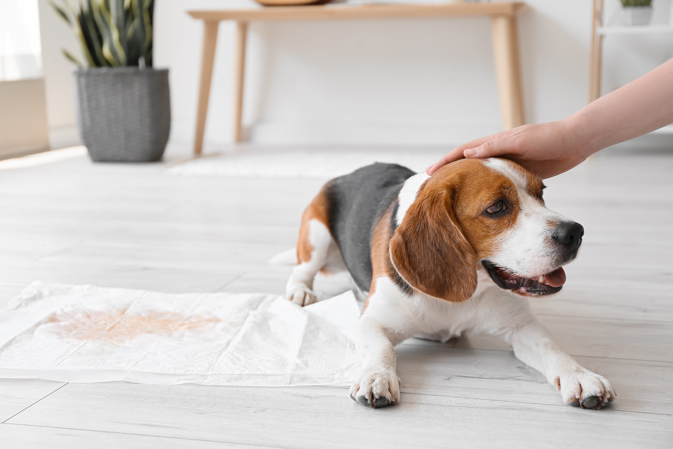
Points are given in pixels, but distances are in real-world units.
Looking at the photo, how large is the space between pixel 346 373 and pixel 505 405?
329 mm

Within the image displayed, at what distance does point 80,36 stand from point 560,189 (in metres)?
3.33

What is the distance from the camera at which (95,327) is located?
1609 millimetres

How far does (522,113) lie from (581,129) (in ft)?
11.4

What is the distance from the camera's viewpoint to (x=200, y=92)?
480 cm

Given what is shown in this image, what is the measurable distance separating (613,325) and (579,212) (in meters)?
1.35

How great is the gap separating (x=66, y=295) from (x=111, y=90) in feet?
9.81

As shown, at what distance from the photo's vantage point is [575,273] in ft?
6.90

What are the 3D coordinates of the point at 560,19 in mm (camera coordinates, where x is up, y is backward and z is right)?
(1558, -4914, 1710)

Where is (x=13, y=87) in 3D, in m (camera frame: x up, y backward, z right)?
(1.02, -4.81, -2.41)

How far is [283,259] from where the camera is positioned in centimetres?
221

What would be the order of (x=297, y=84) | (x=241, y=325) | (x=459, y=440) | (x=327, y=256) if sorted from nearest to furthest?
1. (x=459, y=440)
2. (x=241, y=325)
3. (x=327, y=256)
4. (x=297, y=84)

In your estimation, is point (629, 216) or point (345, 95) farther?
point (345, 95)

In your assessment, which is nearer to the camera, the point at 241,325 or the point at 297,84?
the point at 241,325

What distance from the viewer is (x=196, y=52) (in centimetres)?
575

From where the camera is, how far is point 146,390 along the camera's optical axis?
4.32 feet

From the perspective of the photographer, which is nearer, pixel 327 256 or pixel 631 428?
pixel 631 428

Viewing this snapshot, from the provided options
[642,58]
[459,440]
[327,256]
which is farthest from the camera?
[642,58]

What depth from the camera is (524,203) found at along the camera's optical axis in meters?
1.33

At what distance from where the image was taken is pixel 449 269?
1307 mm

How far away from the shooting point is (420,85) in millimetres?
5340

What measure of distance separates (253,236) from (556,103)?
333 centimetres

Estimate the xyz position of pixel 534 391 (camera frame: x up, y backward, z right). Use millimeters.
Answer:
(-335, -1297, 398)
